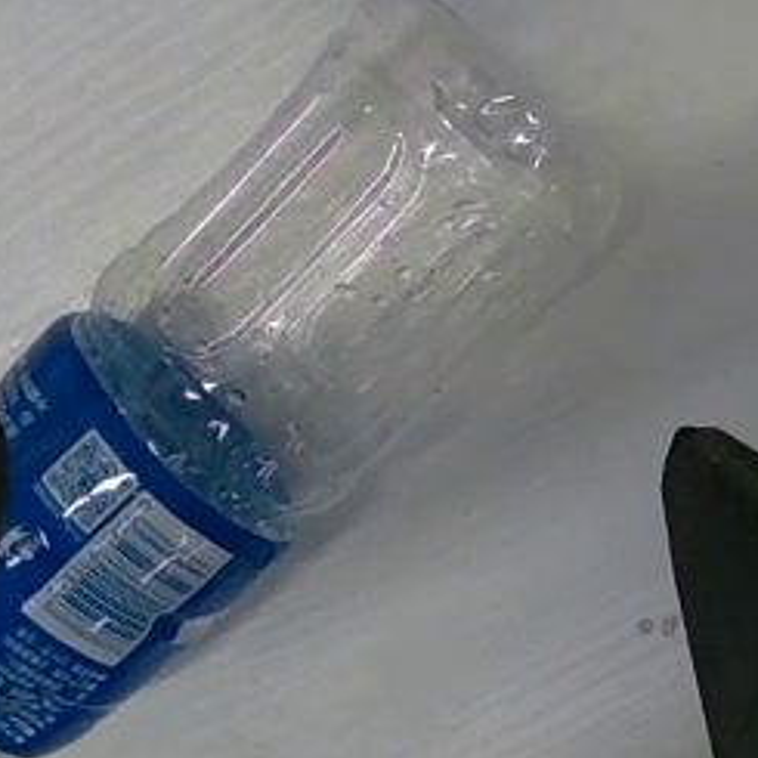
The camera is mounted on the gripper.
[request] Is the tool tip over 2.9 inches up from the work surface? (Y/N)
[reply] Y
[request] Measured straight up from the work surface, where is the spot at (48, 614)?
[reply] 2.4 inches
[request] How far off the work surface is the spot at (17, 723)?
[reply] 2.0 inches
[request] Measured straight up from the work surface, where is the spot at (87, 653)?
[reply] 2.2 inches
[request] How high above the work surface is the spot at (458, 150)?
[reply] 0.0 inches
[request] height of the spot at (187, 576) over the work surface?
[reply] 2.2 inches
